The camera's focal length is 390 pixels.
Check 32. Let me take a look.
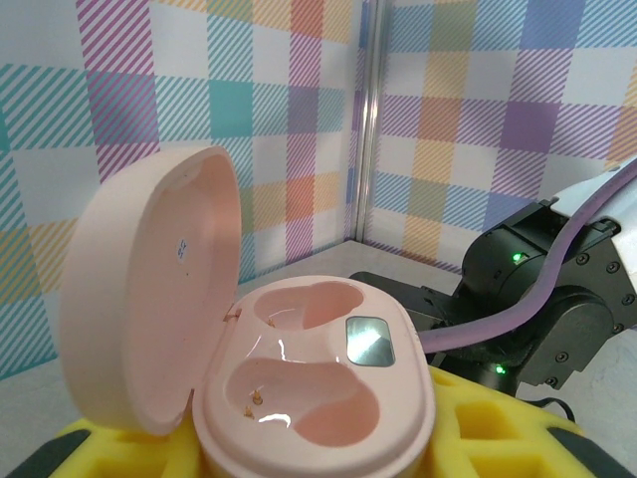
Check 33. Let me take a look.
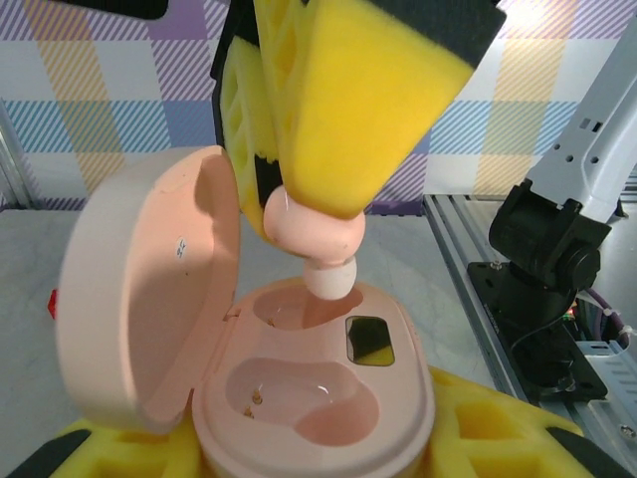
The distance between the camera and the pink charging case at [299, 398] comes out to 6.3cm.
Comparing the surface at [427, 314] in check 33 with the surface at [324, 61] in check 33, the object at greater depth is the surface at [427, 314] in check 33.
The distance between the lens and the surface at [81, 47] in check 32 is 44.9cm.
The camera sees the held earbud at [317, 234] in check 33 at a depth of 7.2cm.
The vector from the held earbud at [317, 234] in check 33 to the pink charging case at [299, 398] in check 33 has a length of 2.8cm.
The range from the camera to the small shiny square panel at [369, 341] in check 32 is 7.1cm.
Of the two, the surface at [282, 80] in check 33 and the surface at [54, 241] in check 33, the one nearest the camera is the surface at [282, 80] in check 33.
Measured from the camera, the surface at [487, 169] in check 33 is 67.2cm away.
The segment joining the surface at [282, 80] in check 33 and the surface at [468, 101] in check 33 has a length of 62.4cm.
